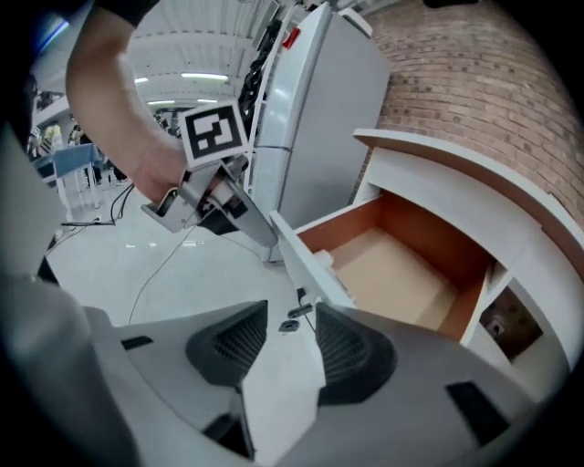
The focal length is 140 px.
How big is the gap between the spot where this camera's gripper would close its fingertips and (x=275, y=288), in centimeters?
70.9

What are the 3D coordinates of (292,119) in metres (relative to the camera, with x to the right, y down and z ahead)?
(-0.003, -0.476, 0.475)

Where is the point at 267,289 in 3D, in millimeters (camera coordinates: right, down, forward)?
(-144, 313, 743)

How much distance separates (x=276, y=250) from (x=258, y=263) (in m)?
0.159

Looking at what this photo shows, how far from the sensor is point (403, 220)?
26.9 cm

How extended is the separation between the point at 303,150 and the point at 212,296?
847 mm

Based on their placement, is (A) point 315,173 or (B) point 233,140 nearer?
(B) point 233,140

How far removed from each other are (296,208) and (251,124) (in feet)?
2.438

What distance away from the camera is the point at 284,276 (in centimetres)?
84.9

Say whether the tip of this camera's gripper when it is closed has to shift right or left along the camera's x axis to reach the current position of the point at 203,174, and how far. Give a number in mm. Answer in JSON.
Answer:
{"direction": "left", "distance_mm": 85}

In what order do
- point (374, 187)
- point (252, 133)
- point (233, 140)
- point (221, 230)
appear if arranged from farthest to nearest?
point (252, 133) > point (374, 187) > point (221, 230) > point (233, 140)

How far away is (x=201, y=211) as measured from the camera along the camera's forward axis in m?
0.165

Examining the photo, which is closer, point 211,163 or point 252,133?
point 211,163

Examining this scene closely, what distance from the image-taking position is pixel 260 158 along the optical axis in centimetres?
81.3

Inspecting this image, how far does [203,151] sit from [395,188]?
0.984 ft

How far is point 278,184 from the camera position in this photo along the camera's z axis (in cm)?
62.7

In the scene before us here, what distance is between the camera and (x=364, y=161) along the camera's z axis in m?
0.795

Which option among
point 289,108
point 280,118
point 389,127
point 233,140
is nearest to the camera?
point 233,140

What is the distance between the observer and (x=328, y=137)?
1.900 feet

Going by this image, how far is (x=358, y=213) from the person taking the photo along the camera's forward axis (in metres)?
0.289

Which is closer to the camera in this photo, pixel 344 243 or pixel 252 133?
pixel 344 243

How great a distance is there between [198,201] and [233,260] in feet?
2.699

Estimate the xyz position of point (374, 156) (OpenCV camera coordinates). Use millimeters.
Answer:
(173, -167, 246)

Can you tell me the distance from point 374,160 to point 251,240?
3.284 feet

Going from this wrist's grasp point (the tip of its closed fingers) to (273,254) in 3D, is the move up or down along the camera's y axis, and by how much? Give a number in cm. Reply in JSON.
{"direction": "down", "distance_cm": 7.9}

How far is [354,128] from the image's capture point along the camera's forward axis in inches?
23.50

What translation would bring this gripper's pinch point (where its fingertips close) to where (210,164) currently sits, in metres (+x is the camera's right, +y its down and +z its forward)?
(-0.077, -0.124, 0.012)
